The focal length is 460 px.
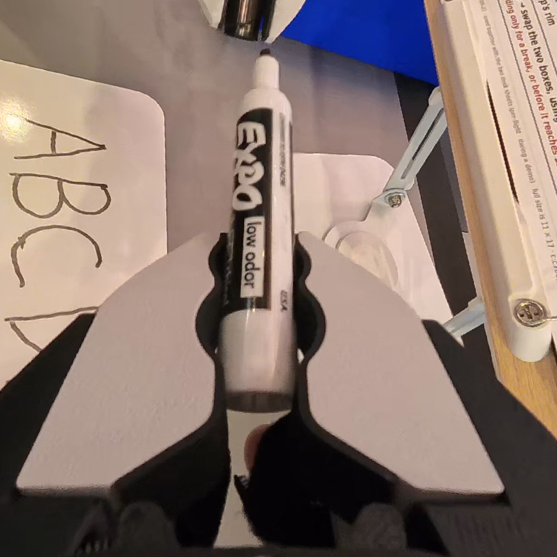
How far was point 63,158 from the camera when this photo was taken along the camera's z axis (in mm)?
307

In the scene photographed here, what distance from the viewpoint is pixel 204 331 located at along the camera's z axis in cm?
9.5

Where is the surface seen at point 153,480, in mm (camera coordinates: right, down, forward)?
(-18, 29, 65)

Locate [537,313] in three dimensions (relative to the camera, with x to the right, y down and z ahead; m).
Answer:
(0.107, 0.014, 0.193)

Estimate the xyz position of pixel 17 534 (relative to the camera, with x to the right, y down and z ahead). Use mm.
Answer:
(-33, 32, 57)

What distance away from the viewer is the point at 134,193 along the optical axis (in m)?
0.323

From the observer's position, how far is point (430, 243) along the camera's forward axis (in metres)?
0.449

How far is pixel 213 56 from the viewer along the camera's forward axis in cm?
40.6

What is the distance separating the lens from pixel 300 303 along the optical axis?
103 millimetres

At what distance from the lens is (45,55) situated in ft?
1.077

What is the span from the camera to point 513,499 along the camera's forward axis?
65 mm

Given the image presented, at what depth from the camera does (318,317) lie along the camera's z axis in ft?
0.318
